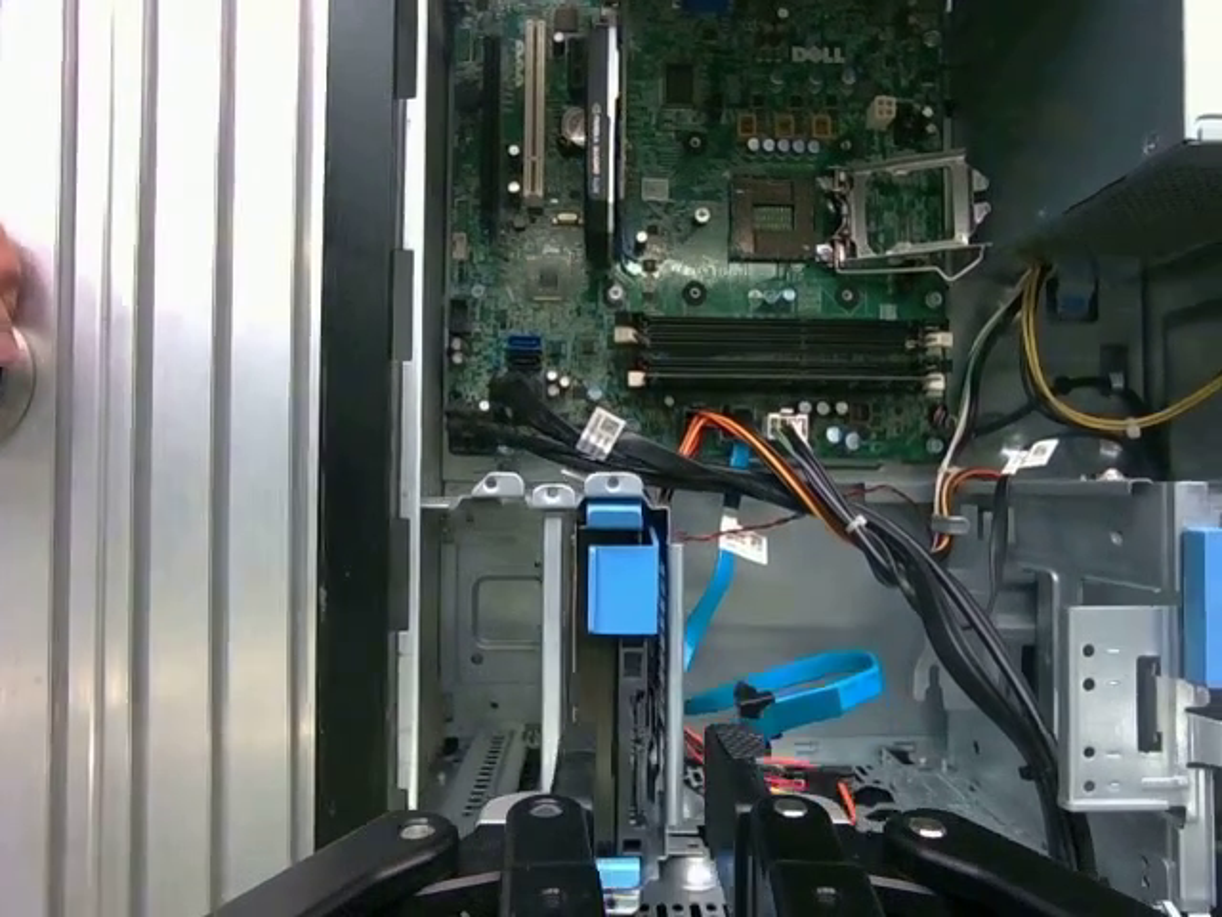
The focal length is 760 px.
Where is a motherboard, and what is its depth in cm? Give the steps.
Position in the image: (701, 205)
Edge pixels: (451, 220), (965, 233)
Apparent span = sqrt((965 - 451)**2 + (233 - 220)**2) = 514 px
True span ~ 24.1 cm
Distance from the camera = focal length * true span / apparent span = 760 * 24.1 / 514 = 35.6 cm
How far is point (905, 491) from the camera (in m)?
0.38
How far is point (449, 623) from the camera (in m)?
0.38
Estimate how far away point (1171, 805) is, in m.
0.22
